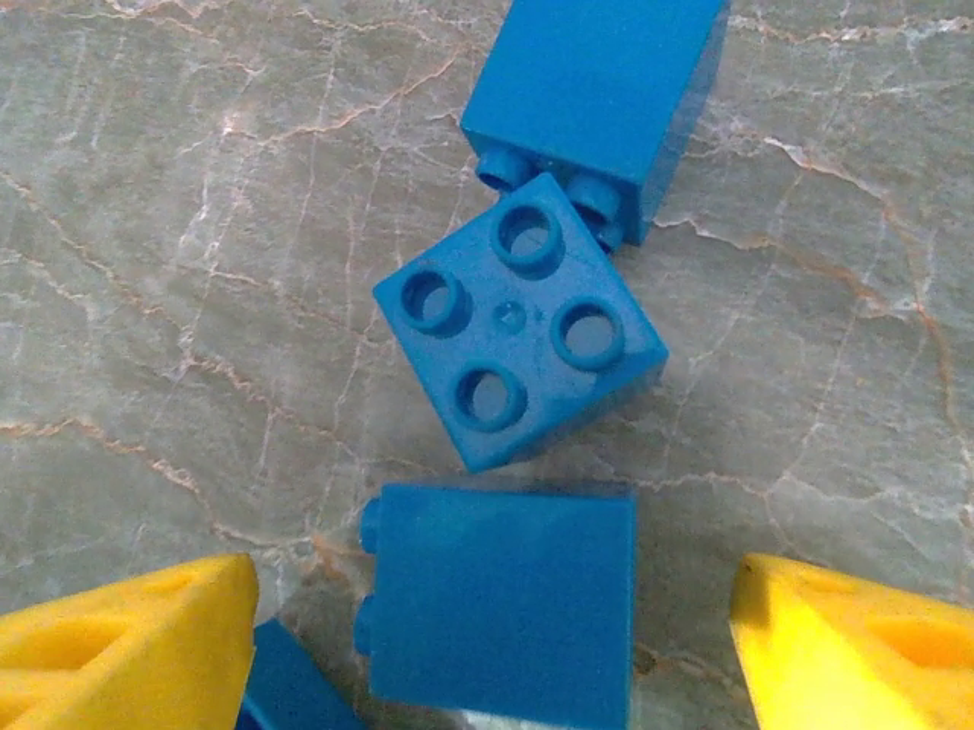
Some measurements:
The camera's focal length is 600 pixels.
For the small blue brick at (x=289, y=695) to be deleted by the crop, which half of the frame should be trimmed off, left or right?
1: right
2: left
2: left
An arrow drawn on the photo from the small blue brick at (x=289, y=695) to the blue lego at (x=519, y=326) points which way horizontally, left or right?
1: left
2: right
2: right
